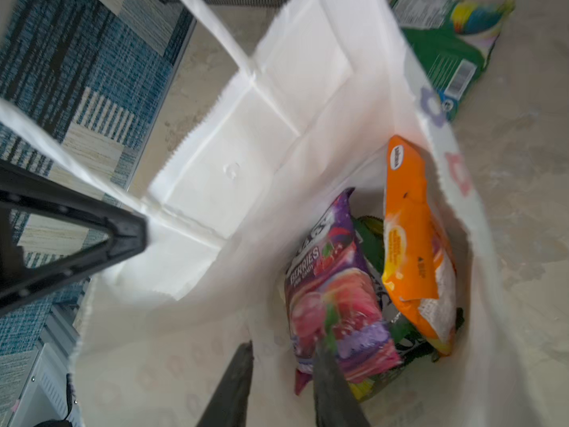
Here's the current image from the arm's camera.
Prompt: How much distance separates the camera from the point at 548,141, in centimeters?
Response: 27.9cm.

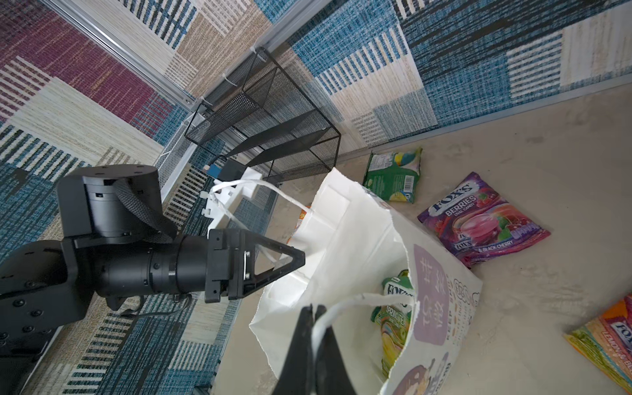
Prompt: How much distance separates the camera from the point at 56,303, in centimeters?
Response: 18.2cm.

